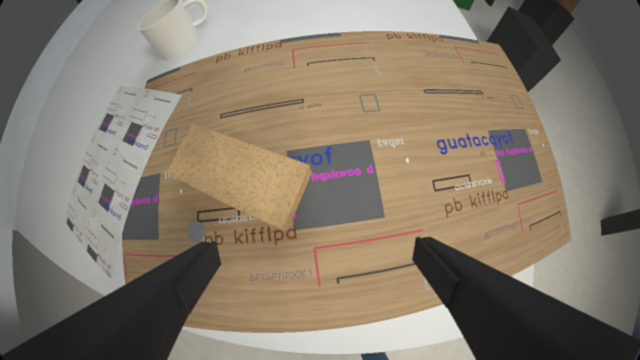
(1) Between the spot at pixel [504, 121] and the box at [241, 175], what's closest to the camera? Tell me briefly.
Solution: The box at [241, 175], by the look of it.
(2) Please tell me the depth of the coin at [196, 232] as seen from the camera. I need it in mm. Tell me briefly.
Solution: 221mm, roughly.
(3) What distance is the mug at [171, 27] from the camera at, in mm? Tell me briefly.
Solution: 249mm from the camera.
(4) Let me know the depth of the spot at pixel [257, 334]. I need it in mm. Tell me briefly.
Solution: Approximately 193mm.
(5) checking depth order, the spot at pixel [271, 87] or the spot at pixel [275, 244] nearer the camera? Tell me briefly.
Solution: The nearer one is the spot at pixel [275, 244].
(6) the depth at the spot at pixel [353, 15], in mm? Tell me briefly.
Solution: Around 307mm.
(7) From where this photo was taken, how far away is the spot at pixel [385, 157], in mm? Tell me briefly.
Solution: 237mm.
